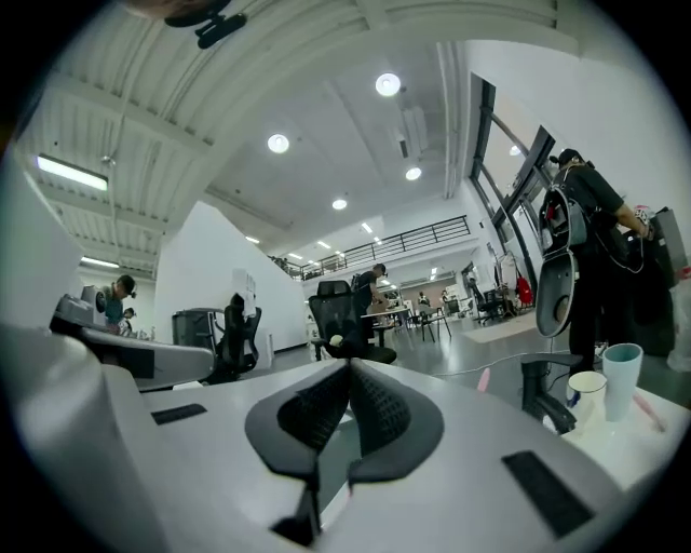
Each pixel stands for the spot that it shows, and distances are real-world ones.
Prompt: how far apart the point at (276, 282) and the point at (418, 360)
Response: 14.1 feet

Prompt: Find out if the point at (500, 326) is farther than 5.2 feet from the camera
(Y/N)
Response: Y

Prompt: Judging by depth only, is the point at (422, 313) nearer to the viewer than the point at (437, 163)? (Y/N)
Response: Y

